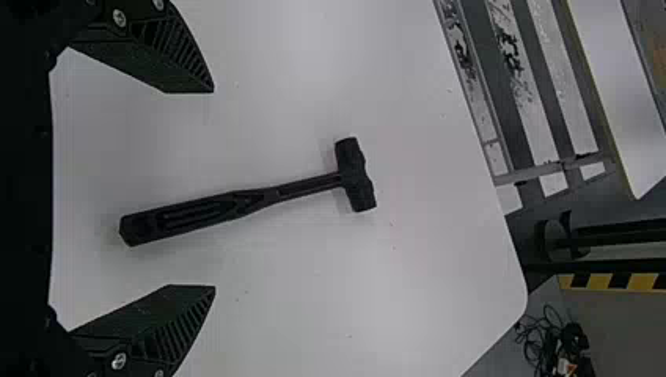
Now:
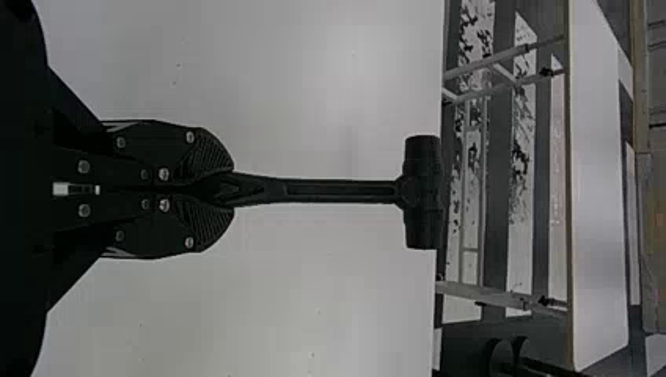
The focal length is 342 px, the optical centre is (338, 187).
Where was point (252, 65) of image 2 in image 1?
out of view
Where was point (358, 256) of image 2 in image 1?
[398, 125]
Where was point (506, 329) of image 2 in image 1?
[550, 206]
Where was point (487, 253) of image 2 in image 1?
[508, 141]
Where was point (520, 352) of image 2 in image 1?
[570, 226]
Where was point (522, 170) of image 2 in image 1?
[513, 52]
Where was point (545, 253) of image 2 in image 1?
[562, 125]
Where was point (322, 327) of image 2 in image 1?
[390, 198]
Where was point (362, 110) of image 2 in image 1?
out of view
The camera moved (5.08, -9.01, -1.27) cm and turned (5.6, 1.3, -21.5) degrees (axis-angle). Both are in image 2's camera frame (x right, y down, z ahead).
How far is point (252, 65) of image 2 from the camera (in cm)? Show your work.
Match in image 1: out of view, so can't triangulate
Depth ~ 34.4 cm
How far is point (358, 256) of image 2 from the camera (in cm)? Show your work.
Match in image 1: (398, 125)
Lens distortion: small
Corrected for the turn = (398, 125) rotated by (-5.6, -1.3, 21.5) degrees = (402, 183)
Disparity in y = 183 - 256 = -73 px
Pixels from centre = 183 - 187 = -4 px
Depth = (focal length * move down - pixels from centre * move ahead) / disparity = (342 * (-9.01) - (-4) * (-1.27)) / (-73) = (-3081.42 - 5.08) / (-73) = -3086.5 / (-73) = 42.3 cm
